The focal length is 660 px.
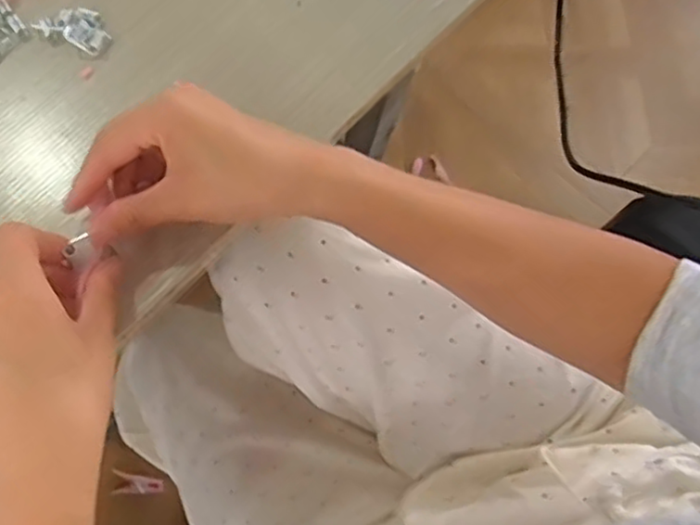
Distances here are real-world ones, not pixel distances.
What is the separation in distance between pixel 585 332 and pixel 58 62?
31.8 cm

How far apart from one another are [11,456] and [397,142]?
104.1 cm

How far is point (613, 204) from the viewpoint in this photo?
121.1cm

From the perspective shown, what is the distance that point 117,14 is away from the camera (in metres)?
0.370

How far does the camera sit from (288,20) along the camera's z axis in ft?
1.260

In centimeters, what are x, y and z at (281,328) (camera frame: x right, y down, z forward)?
(-4.5, 4.1, 42.2)

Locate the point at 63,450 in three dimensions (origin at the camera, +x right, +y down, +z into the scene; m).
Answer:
(-0.113, 0.074, 0.255)

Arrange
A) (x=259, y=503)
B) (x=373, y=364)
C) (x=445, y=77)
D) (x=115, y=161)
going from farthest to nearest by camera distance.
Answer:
1. (x=445, y=77)
2. (x=259, y=503)
3. (x=373, y=364)
4. (x=115, y=161)

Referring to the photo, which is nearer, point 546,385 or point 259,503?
point 546,385

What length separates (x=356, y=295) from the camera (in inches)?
16.04

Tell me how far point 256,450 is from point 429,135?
31.94 inches

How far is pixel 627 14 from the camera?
133.1 centimetres

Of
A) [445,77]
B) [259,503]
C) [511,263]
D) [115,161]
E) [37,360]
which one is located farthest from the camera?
[445,77]

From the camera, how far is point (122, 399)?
60.8 centimetres

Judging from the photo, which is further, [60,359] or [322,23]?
[322,23]

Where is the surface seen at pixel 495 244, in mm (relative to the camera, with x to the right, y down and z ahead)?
(66, -10, 333)

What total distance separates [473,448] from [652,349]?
162 millimetres

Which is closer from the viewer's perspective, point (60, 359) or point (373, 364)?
point (60, 359)

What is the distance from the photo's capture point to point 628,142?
51.45 inches

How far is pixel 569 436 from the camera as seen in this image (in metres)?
0.466

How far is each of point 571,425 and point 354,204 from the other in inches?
9.57

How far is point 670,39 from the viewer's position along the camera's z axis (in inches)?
51.94

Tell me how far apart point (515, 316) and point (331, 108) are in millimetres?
147
